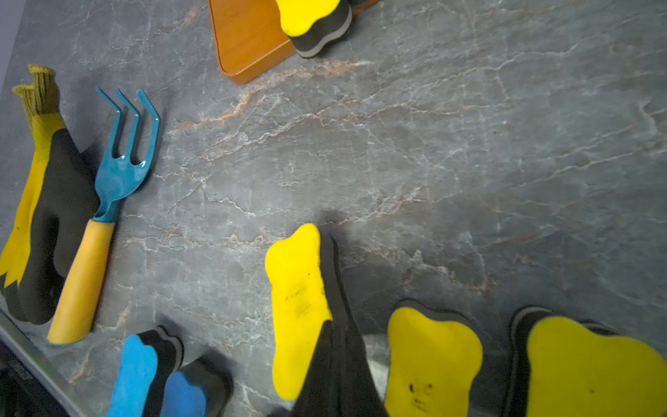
What's the 3D distance the spot at pixel (307, 63) to the yellow eraser at (295, 310)?
A. 0.276 m
B. 0.079 m
C. 0.515 m
D. 0.148 m
-> D
What's the 3D distance the spot at pixel (402, 373) to the spot at pixel (125, 306)?
A. 0.055 m
B. 0.089 m
C. 0.145 m
D. 0.235 m
-> D
What's the 3D distance the spot at pixel (267, 158) to the spot at pixel (480, 87)?
A. 0.200 m
B. 0.135 m
C. 0.436 m
D. 0.295 m
-> B
What's the 3D distance the spot at pixel (460, 17) to the spot at pixel (370, 158)?
A. 0.088 m
B. 0.188 m
-> A
Which one is more distant from the lens: the spot at pixel (267, 158) or the yellow eraser at (295, 310)?
A. the yellow eraser at (295, 310)
B. the spot at pixel (267, 158)
-> B
What's the distance to the spot at pixel (460, 17) from the camera position?
A. 0.260 m
B. 0.131 m
-> B
